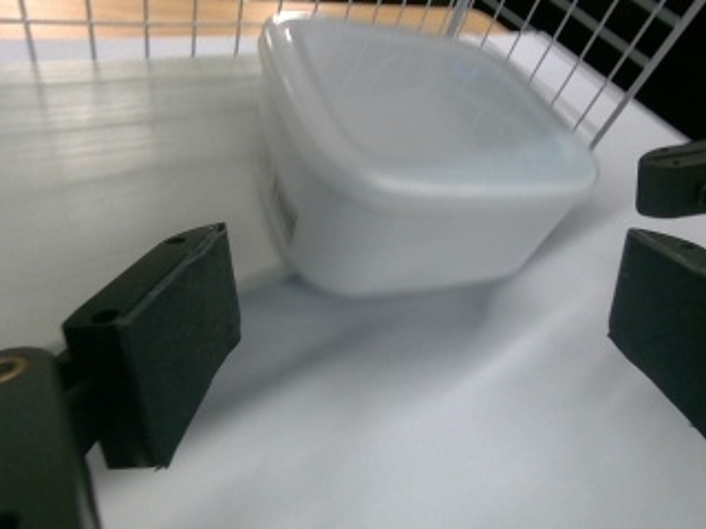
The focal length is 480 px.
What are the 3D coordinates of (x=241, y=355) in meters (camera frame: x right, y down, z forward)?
(-0.041, 0.034, 0.180)

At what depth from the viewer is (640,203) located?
0.182 meters

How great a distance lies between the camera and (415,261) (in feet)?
0.615

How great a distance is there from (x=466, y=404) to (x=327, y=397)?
0.057 m

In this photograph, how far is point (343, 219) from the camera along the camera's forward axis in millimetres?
162

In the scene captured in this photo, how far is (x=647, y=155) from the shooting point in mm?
184

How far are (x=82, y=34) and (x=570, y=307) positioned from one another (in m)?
0.316

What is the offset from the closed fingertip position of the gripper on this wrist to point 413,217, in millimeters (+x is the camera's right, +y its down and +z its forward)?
(1, -18, 51)

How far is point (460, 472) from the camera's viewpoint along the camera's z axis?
0.171 metres

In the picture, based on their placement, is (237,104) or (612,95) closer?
(237,104)

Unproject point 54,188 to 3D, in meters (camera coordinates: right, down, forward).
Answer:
(-0.116, -0.030, 0.197)

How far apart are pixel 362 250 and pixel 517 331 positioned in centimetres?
10.0

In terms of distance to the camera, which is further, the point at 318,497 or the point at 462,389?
the point at 462,389

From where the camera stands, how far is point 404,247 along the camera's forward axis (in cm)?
17.6

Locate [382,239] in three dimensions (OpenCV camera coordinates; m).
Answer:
(0.011, -0.009, 0.168)

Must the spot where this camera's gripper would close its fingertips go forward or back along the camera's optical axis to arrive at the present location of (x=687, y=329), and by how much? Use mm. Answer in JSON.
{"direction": "back", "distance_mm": 33}

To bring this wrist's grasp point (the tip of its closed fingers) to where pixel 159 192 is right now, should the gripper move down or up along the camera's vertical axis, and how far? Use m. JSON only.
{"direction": "up", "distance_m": 0.033}

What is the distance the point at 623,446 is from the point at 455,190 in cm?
13.8

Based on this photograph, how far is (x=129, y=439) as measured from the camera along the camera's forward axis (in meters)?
0.072

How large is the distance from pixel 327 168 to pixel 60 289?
9.7 centimetres

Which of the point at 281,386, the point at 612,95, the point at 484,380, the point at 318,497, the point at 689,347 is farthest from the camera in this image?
the point at 612,95

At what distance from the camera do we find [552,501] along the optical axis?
0.173 metres

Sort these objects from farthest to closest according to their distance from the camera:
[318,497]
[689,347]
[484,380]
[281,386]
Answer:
[484,380], [281,386], [318,497], [689,347]

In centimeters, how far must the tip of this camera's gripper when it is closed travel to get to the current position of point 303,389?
8.8

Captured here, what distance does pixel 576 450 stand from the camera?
7.47 inches

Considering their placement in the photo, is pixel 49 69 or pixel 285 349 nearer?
pixel 285 349

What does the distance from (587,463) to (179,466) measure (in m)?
0.154
